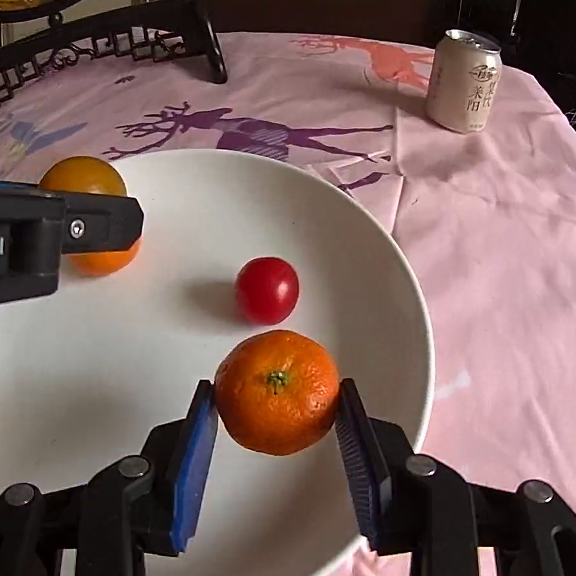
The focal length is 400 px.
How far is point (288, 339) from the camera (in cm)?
12.1
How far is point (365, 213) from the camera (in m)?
0.20
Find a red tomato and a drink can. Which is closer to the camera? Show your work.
Red tomato: at (268, 284), depth ~ 18.0 cm
Drink can: at (466, 63), depth ~ 27.5 cm
Compare the depths: 18.0 < 27.5
Closer to the camera: red tomato
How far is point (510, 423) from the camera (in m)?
0.16
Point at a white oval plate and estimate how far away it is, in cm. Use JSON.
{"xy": [41, 392], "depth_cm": 17.2}
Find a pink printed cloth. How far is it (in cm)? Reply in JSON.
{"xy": [563, 371], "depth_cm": 17.6}
